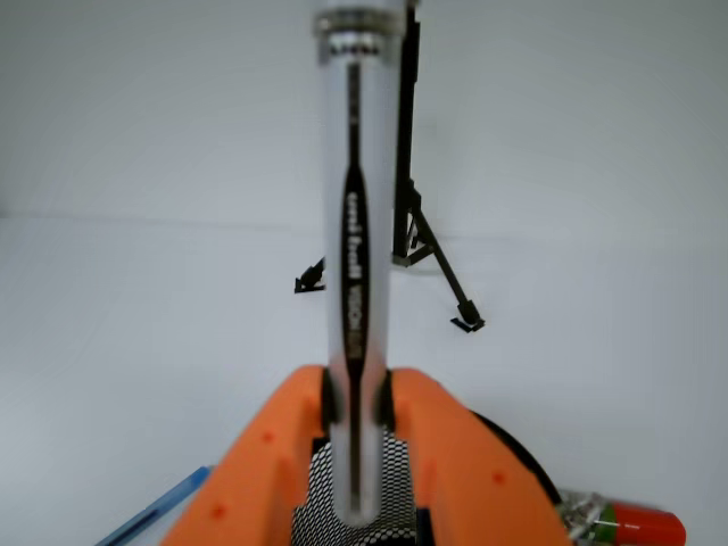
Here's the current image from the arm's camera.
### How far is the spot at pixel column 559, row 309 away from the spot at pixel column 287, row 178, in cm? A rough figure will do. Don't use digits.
thirty-four centimetres

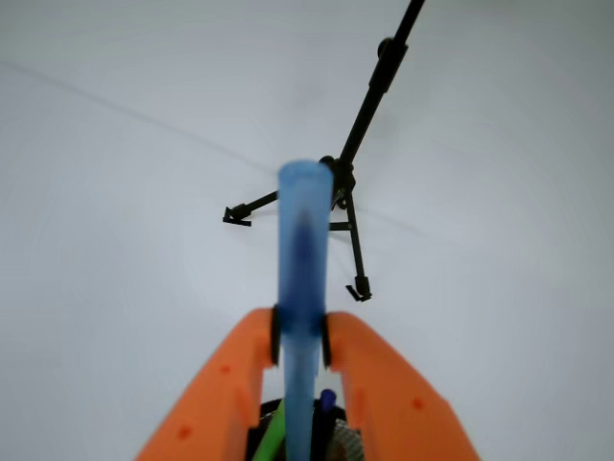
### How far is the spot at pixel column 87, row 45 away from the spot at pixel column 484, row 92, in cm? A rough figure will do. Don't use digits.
fifty centimetres

